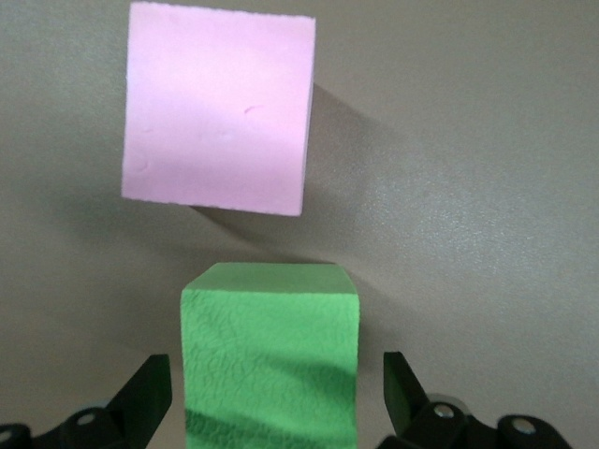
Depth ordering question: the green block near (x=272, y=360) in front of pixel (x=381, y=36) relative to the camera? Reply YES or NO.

YES

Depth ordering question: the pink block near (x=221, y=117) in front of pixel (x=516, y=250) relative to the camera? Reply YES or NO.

YES

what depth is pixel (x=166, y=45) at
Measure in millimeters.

~116 millimeters

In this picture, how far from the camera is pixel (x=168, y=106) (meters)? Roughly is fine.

~0.12 meters

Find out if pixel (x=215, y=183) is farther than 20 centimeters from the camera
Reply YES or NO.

NO

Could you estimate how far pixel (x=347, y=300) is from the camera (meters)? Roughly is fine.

~0.11 meters

